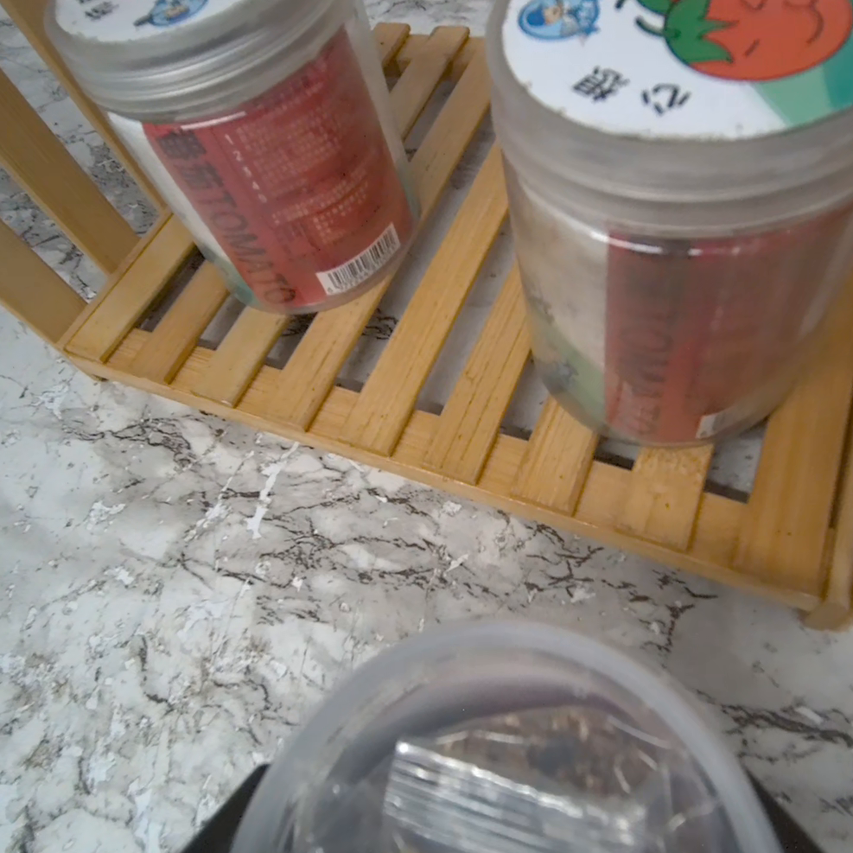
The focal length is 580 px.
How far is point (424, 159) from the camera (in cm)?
24.4
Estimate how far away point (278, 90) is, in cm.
15.3
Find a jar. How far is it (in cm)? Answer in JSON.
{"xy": [220, 50], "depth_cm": 14.1}
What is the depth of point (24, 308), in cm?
21.4
